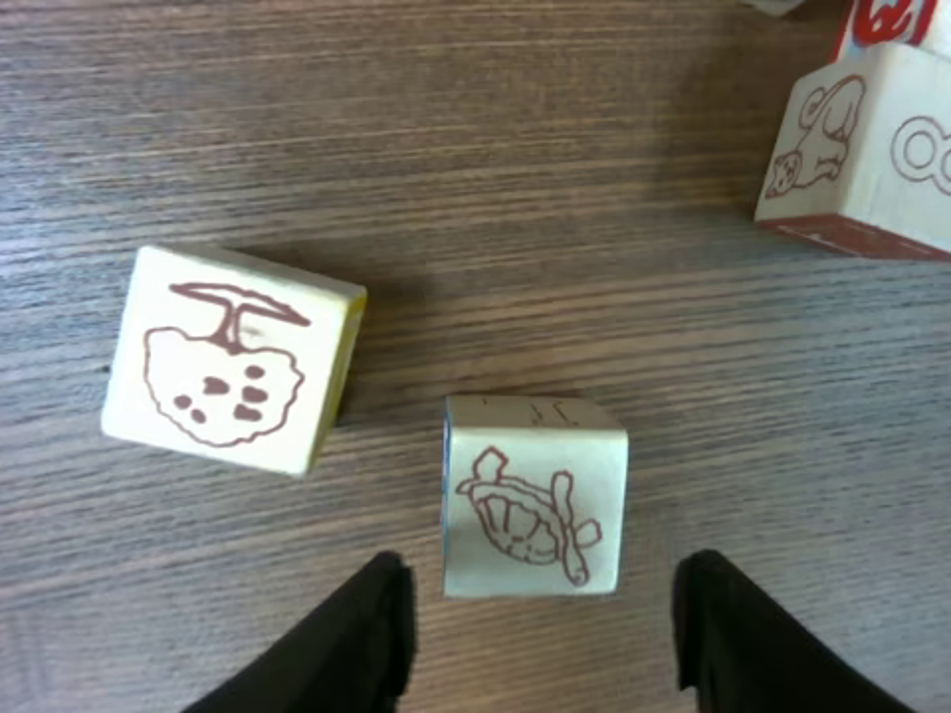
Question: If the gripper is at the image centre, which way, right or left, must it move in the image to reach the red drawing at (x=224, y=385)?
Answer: Left.

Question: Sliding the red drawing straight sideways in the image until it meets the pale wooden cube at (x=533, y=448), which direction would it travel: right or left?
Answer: Right.

